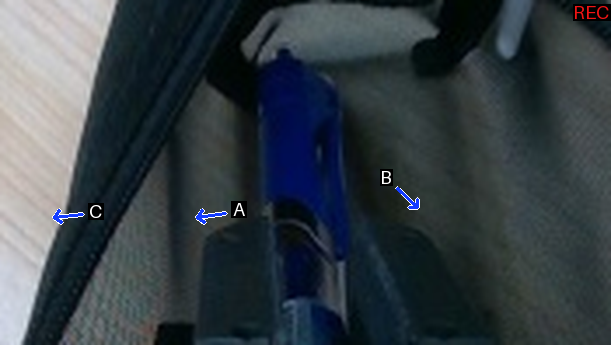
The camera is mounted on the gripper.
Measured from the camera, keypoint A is 17.0 centimetres away.
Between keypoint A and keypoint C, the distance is 3.6 centimetres.
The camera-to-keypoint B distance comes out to 16.9 centimetres.
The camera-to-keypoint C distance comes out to 17.5 centimetres.
